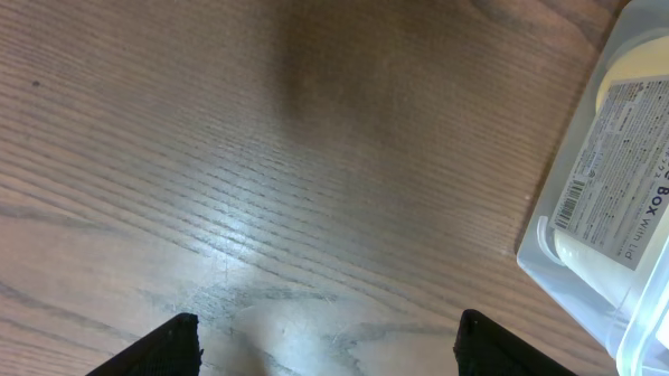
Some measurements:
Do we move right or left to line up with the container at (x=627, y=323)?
right
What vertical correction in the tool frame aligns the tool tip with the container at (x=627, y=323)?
It's 35mm down in the gripper's frame.
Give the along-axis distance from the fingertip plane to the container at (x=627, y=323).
Roughly 40mm ahead of the tips.
